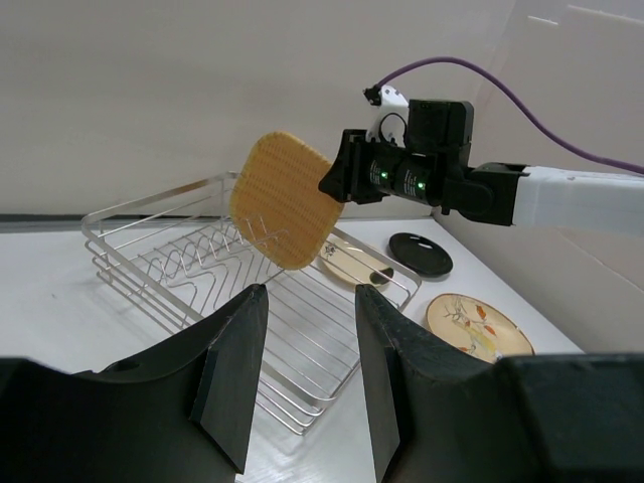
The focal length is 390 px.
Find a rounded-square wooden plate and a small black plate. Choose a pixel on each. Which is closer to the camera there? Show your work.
Rounded-square wooden plate: pixel (282, 211), depth ≈ 63.4 cm
Small black plate: pixel (421, 254), depth ≈ 87.3 cm
Depths: 63.4 < 87.3
Closer to the camera: rounded-square wooden plate
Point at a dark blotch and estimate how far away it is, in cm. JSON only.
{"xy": [378, 277], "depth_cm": 76.4}
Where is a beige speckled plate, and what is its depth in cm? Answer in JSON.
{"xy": [473, 324], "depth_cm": 71.8}
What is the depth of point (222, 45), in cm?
62.0
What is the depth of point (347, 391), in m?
0.535
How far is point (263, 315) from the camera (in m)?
0.140
